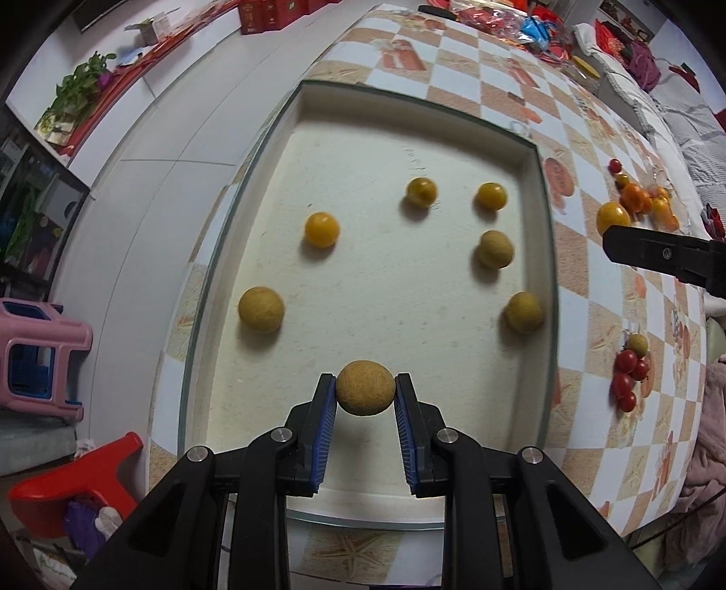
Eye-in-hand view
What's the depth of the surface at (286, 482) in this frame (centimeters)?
6 centimeters.

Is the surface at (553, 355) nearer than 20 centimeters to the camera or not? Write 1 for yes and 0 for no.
1

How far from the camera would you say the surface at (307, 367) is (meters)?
0.16 meters.

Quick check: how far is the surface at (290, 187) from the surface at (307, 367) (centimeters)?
12 centimeters.

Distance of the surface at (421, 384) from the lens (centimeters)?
16 centimeters.

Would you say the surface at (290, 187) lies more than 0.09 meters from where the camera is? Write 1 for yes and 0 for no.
1

